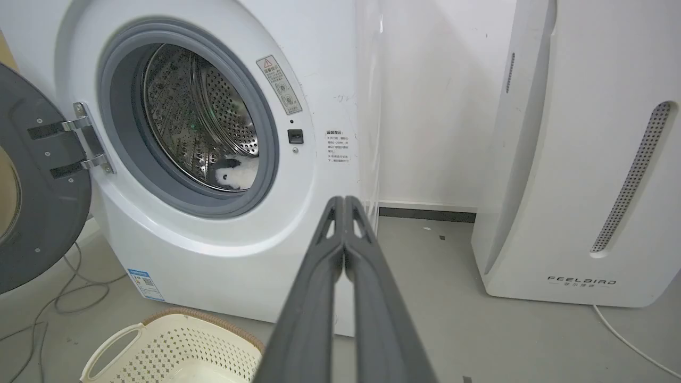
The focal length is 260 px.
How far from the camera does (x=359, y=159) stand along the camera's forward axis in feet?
1.218

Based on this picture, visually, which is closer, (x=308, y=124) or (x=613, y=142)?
(x=308, y=124)

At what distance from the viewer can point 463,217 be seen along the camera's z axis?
948 mm

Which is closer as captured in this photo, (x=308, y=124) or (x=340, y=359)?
(x=308, y=124)

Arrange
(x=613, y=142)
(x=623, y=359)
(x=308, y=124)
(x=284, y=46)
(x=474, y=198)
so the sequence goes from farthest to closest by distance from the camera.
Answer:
(x=474, y=198)
(x=623, y=359)
(x=613, y=142)
(x=308, y=124)
(x=284, y=46)

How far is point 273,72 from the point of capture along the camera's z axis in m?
0.355

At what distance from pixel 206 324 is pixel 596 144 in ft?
2.565

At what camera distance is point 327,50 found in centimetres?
31.0

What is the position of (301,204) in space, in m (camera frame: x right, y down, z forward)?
(-0.064, 0.025, 0.448)

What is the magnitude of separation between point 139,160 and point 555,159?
781 millimetres

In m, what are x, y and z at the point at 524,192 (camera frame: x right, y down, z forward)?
(0.370, 0.006, 0.515)

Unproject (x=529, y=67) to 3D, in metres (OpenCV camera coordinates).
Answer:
(0.340, -0.217, 0.456)

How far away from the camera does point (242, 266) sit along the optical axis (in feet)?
1.757

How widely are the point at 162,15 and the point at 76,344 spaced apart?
0.807 metres

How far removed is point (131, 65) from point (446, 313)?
84.3 cm

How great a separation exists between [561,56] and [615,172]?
23.5cm

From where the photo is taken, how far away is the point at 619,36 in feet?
1.159

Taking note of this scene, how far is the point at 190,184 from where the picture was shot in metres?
0.577

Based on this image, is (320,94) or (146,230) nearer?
(320,94)

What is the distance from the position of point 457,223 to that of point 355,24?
84.8 cm

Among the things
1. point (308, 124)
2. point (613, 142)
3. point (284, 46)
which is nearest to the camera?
point (284, 46)

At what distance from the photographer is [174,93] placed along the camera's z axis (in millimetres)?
597

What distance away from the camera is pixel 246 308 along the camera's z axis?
0.615 meters
